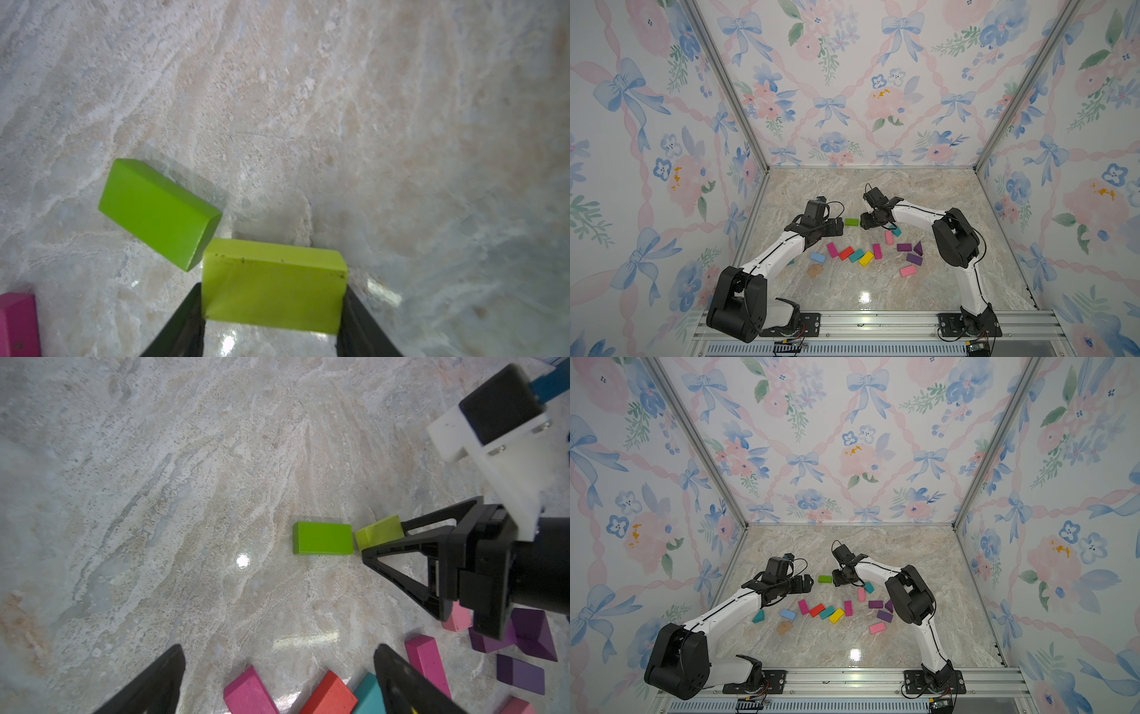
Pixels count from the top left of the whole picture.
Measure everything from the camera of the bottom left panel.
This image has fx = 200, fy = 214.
the lime-yellow block at (378, 532) left or right of hand	right
sideways alignment to the green block at (322, 538) (cm)	4.2 right
the lime-yellow block at (378, 532) offset from fingertips along pointing direction (cm)	12.8
